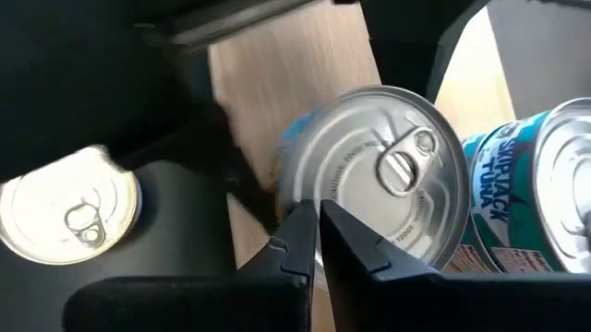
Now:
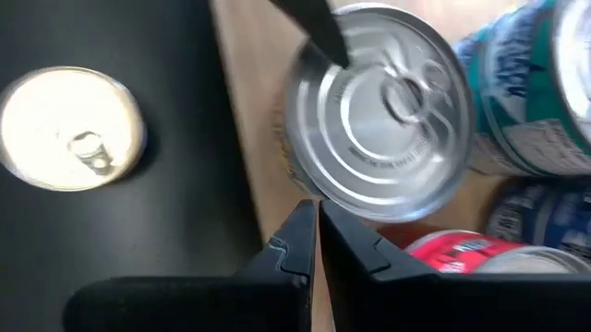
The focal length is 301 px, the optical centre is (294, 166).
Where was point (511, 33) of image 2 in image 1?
[492, 158]
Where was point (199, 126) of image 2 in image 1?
[196, 195]
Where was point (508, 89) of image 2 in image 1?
[492, 212]
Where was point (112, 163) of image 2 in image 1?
[104, 236]
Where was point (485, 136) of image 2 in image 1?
[471, 249]
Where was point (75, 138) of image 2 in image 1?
[71, 209]
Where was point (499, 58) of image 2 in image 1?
[484, 180]
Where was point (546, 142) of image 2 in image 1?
[530, 268]
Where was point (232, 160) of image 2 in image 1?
[226, 229]
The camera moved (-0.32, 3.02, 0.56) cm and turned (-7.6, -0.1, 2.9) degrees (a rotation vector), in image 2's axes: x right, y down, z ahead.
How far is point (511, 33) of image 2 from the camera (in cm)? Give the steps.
In image 1: (492, 158)
Lens distortion: small
Without the rotation = (492, 158) rotated by (7.6, 0.1, -2.9) degrees = (494, 107)
Parallax in y = 107 - 33 = 74 px
Pixels from centre = 107 - 166 = -59 px
Depth = (focal length * move down - pixels from centre * move ahead) / parallax = (301 * 3.02 - (-59) * 0.56) / 74 = (909.02 - (-33.04)) / 74 = 942.06 / 74 = 12.7 cm
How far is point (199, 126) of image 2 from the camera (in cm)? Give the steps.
In image 1: (196, 195)
Lens distortion: small
Without the rotation = (196, 195) rotated by (7.6, 0.1, -2.9) degrees = (198, 160)
Parallax in y = 160 - 126 = 34 px
Pixels from centre = 160 - 166 = -6 px
Depth = (focal length * move down - pixels from centre * move ahead) / parallax = (301 * 3.02 - (-6) * 0.56) / 34 = (909.02 - (-3.36)) / 34 = 912.38 / 34 = 26.8 cm
